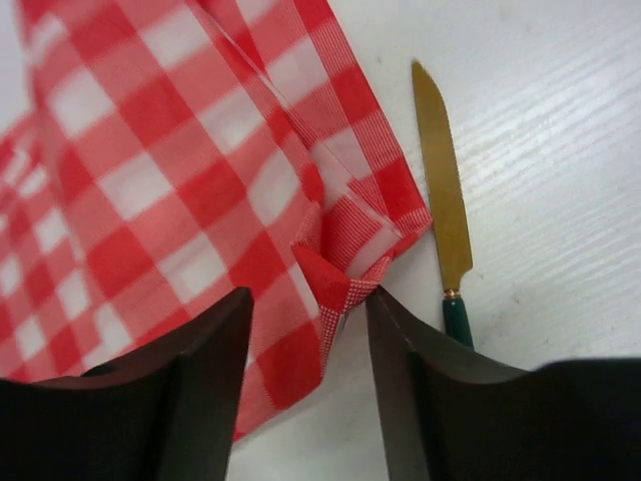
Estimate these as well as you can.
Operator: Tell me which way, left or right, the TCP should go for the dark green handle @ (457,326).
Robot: Right, that's it.
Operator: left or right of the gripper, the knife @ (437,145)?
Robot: For the knife @ (437,145), it's right.
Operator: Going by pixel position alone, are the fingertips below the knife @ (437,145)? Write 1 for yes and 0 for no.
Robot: 1.
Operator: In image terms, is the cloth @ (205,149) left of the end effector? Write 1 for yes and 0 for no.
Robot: 1
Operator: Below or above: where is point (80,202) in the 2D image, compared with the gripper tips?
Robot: Point (80,202) appears above the gripper tips in the 2D image.
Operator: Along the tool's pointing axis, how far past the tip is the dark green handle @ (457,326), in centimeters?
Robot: Something like 0.7 centimeters.
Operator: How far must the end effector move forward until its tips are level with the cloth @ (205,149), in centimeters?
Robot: It's 8.9 centimeters.
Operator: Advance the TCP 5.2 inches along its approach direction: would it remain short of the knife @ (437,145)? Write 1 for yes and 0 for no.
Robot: 0
